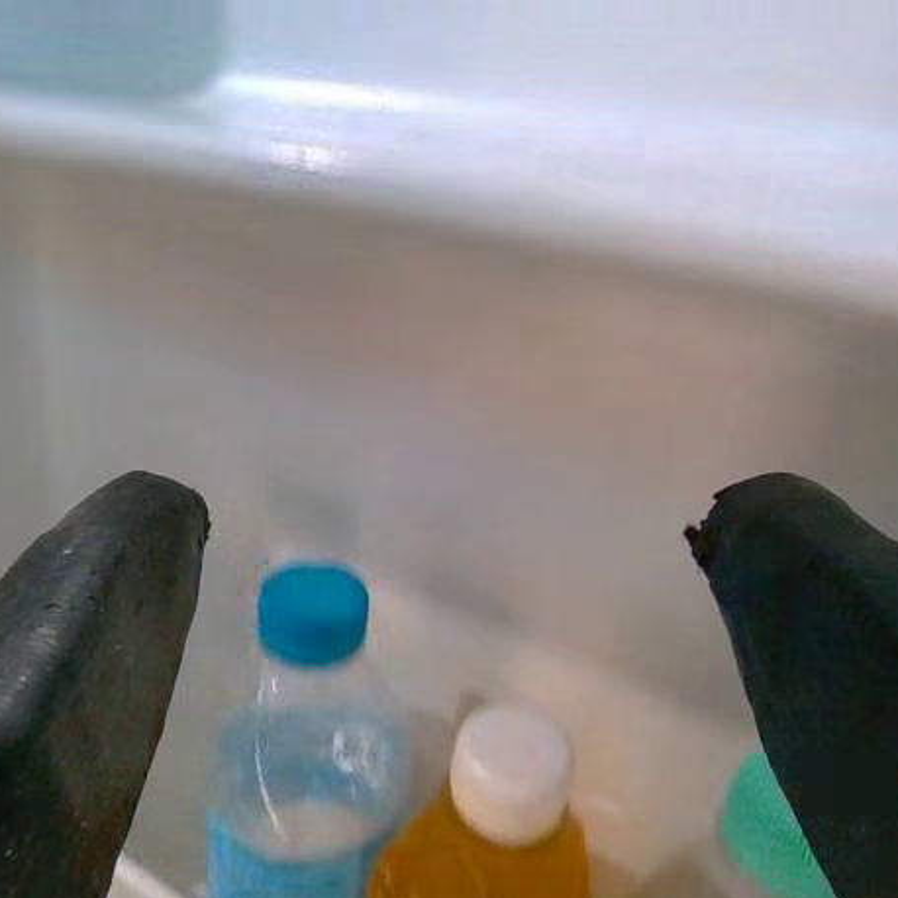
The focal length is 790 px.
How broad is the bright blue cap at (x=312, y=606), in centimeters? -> 2.6
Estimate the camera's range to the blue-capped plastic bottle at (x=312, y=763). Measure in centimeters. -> 20.3
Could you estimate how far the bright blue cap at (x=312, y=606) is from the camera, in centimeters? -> 18.9
